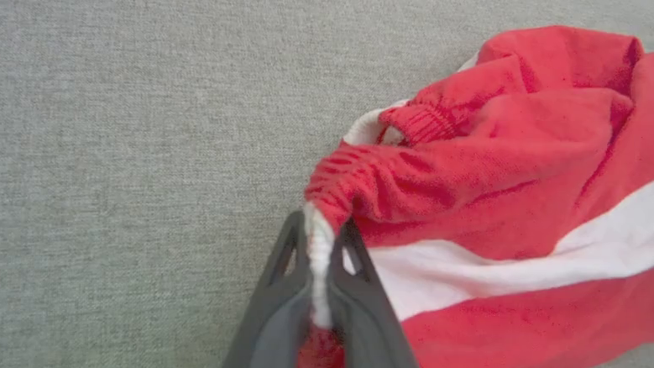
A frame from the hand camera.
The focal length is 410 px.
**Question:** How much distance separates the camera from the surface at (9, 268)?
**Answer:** about 127 millimeters

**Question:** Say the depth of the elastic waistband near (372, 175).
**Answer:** about 115 millimeters

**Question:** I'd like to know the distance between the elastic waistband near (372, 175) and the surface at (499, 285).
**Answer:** about 61 millimeters

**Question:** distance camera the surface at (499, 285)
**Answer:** about 137 millimeters

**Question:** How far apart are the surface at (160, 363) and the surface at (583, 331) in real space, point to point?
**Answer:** about 151 millimeters

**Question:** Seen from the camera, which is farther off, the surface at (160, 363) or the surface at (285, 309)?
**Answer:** the surface at (160, 363)

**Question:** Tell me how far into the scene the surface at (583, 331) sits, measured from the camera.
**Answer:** about 155 millimeters

